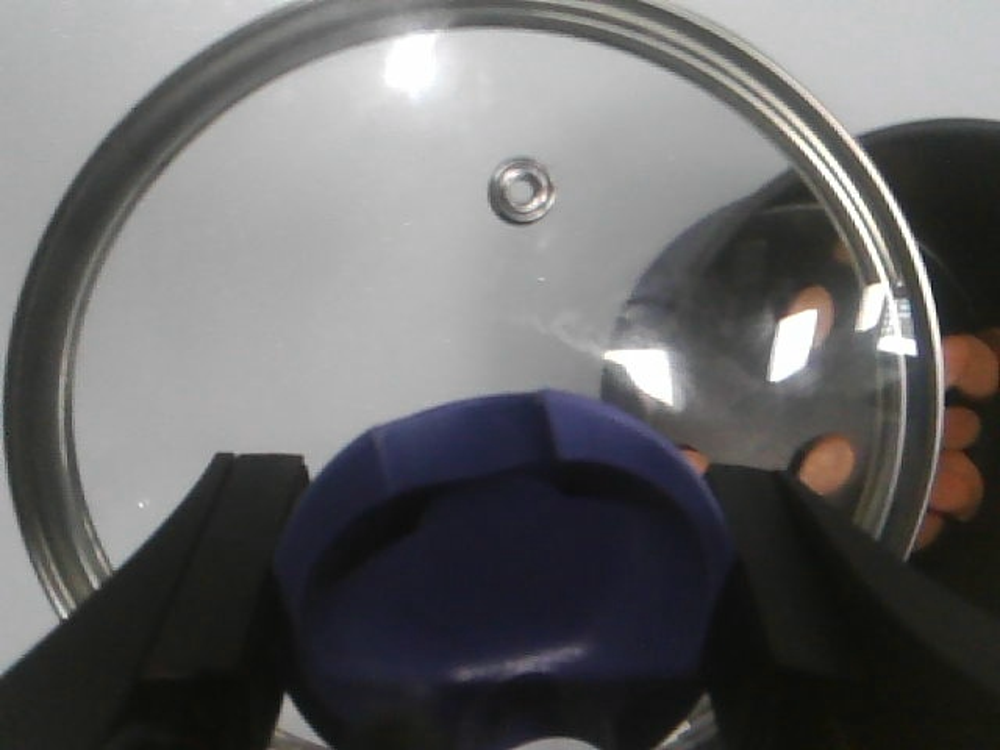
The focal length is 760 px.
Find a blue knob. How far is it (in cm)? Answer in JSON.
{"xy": [505, 566], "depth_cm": 8.6}
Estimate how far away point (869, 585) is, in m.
0.079
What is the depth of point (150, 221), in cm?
24.2
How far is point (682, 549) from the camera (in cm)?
8.9
